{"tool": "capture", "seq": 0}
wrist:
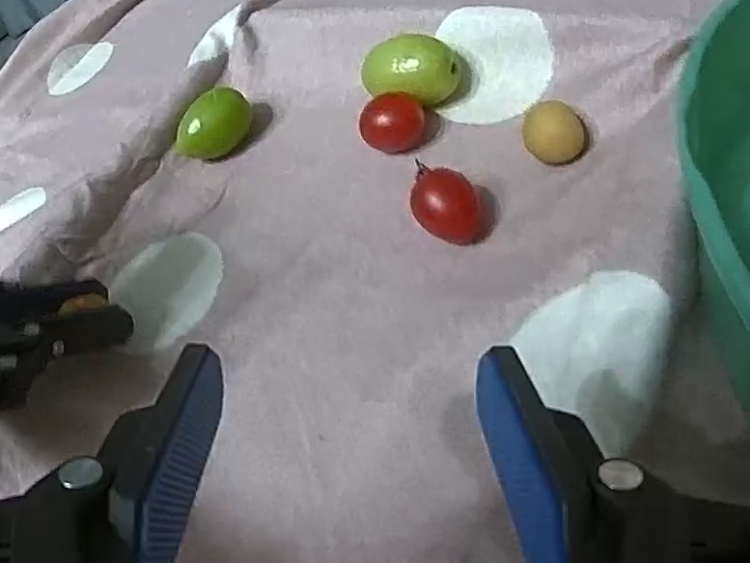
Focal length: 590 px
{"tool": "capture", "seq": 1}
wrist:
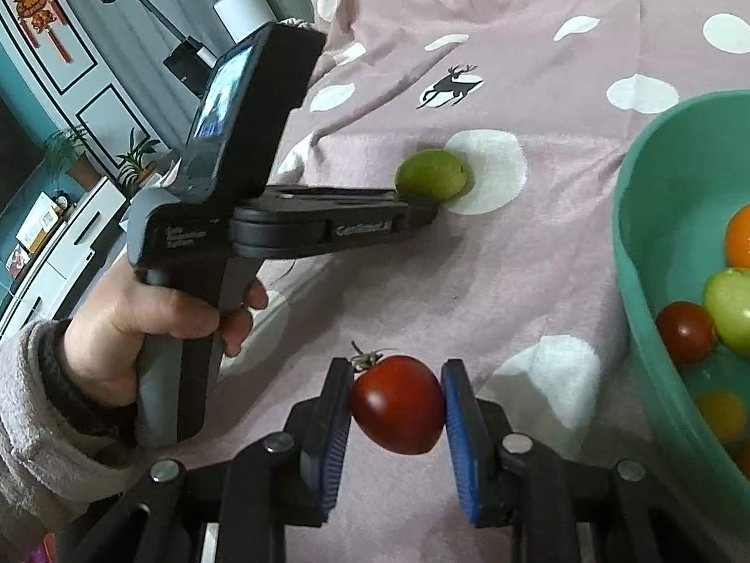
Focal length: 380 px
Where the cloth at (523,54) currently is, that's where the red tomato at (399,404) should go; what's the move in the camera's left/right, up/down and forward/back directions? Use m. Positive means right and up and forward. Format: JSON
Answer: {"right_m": 0.142, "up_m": 0.290, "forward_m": 0.270}
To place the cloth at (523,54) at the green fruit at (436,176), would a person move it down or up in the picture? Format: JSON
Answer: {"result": "down"}
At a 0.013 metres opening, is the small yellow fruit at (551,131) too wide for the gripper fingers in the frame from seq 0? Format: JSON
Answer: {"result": true}
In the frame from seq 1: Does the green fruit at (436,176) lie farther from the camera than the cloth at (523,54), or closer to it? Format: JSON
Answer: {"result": "closer"}
